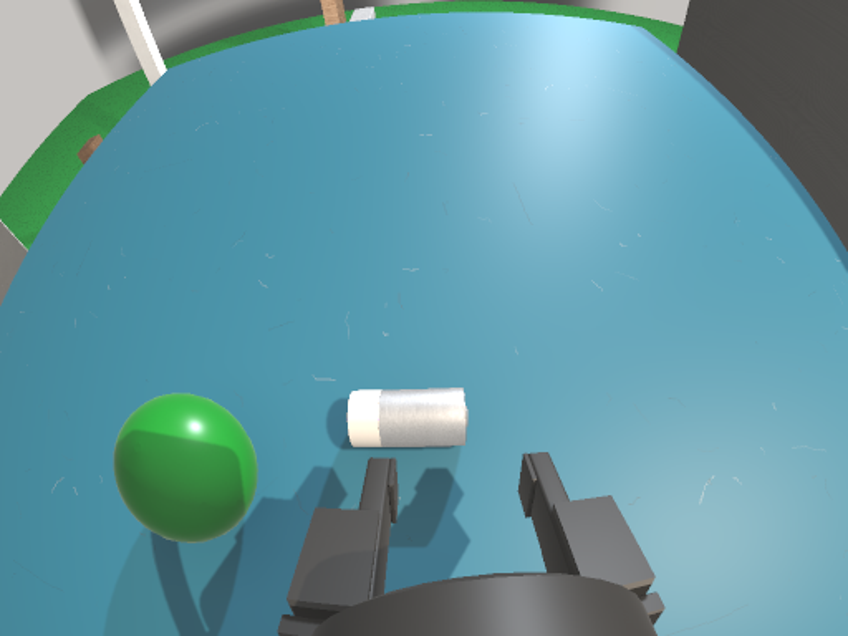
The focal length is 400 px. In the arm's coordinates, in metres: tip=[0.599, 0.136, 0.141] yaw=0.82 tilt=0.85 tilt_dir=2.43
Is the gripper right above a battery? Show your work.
Battery: at (408, 418)
Going straight down, the gripper lands at: (457, 492)
Offset right in the picture ≈ -0.020 m
Offset up in the picture ≈ 0.028 m
Picture right, in the arm's axes = (cos(yaw), sin(yaw)) = (cos(0.82), sin(0.82)) = (0.682, 0.731)
Picture up, in the arm's axes = (-sin(yaw), cos(yaw)) = (-0.731, 0.682)
Move = offset right × picture right + offset up × picture up = -0.020 × (0.682, 0.731) + 0.028 × (-0.731, 0.682) = (-0.034, 0.004) m
Target = tip + move = (0.599, 0.136) + (-0.034, 0.004) = (0.565, 0.140) m
Distance to move = √((-0.034)² + 0.004²) = 0.034 m
Lined up (within 0.02 m)? 0.034 ≥ 0.02, so no
